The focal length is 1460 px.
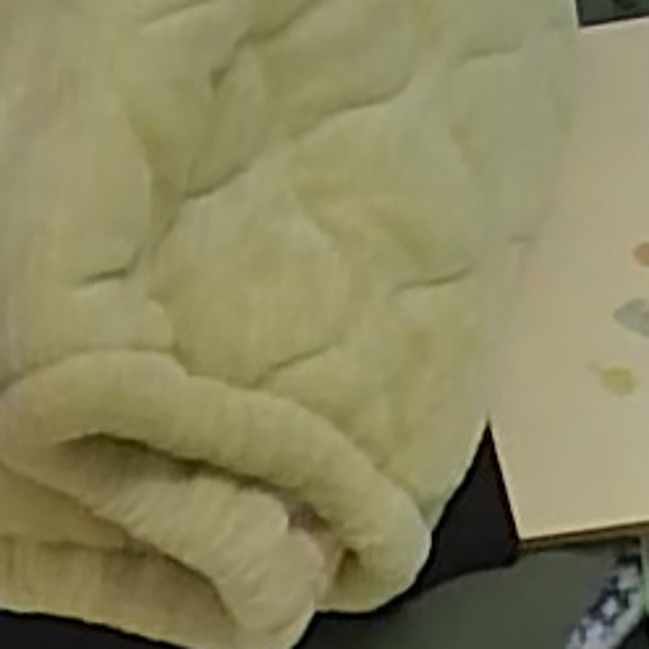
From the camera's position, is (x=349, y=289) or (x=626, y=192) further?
(x=626, y=192)

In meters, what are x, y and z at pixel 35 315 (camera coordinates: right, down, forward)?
(-0.097, -0.003, 0.488)

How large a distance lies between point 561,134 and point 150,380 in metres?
0.27

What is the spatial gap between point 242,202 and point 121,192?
67 mm

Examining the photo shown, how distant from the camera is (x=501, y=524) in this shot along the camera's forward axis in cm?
64.0

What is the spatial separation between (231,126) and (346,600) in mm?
188

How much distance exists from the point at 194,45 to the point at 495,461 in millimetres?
218

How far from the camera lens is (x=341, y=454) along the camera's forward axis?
54.7 centimetres

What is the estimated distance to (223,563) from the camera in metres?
0.53

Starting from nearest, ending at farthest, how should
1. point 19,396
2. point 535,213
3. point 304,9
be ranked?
point 19,396 → point 304,9 → point 535,213

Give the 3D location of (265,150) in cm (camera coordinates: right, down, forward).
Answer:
(-2.3, -7.0, 58.5)

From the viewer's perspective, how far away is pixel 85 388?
1.602 feet

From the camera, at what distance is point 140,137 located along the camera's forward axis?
20.96 inches

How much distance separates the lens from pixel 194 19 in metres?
0.56

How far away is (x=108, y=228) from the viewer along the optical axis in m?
0.51

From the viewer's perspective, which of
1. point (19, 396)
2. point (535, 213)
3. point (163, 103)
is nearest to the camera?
point (19, 396)

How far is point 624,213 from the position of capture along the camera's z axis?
0.71 meters

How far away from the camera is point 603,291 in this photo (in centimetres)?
69.3

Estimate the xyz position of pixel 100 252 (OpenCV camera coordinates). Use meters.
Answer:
(-0.078, -0.025, 0.505)

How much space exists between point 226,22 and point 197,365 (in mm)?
138

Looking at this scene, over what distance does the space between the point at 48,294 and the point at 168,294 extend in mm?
63

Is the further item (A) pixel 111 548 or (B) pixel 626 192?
(B) pixel 626 192

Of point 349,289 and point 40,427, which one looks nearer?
point 40,427
